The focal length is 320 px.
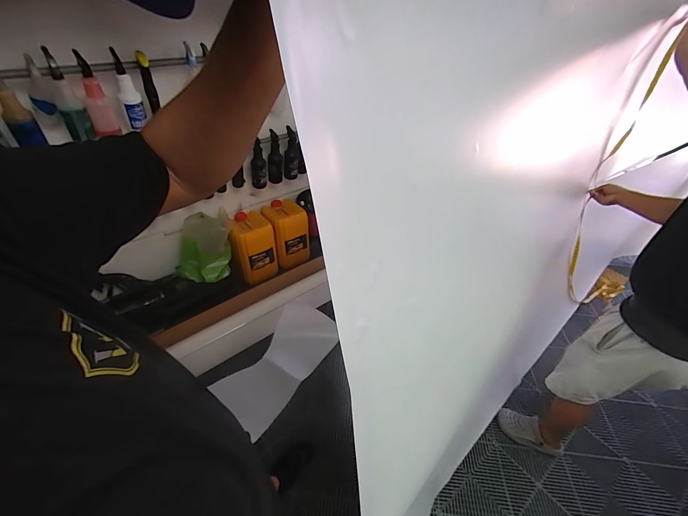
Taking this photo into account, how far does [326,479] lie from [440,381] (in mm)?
705

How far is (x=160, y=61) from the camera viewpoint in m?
1.231

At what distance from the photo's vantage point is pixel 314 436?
1.408 m

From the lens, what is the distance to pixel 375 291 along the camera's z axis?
0.955 m

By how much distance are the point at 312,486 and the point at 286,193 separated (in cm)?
155.1

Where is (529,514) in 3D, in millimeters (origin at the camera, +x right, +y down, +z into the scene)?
(700, 966, 1219)

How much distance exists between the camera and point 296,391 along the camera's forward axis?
60.57 inches

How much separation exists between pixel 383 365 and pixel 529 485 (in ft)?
2.983

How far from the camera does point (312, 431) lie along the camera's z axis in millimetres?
1425

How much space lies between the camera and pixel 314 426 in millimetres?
1442

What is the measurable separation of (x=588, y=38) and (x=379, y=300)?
0.786 meters

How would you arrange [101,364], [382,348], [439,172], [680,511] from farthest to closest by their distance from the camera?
1. [680,511]
2. [382,348]
3. [439,172]
4. [101,364]

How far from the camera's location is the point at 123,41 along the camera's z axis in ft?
3.797

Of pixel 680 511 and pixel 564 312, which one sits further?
pixel 564 312

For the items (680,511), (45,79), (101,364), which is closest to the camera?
(101,364)

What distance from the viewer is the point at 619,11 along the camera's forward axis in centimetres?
61.5

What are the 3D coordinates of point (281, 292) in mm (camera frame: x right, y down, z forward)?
(-349, 194, 1792)

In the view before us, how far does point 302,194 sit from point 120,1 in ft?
4.003

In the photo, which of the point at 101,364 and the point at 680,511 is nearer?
the point at 101,364

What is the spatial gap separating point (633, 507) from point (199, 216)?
2.206m

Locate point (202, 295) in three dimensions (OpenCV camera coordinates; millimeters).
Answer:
(-817, 216, 1870)

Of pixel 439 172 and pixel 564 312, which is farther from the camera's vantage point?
pixel 564 312

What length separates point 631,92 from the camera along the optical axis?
1.073 m
